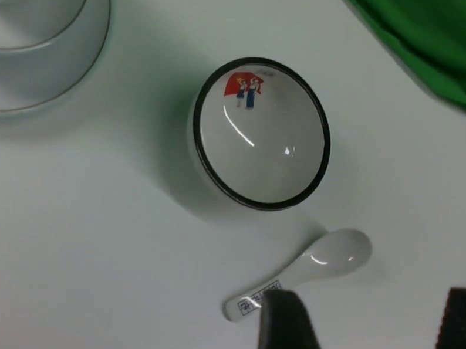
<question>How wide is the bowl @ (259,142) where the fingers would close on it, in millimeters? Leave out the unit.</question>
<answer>111</answer>
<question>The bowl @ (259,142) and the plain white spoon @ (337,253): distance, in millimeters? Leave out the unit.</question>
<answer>122</answer>
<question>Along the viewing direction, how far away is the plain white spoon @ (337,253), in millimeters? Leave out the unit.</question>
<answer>462</answer>
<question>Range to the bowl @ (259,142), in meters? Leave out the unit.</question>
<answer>0.44</answer>
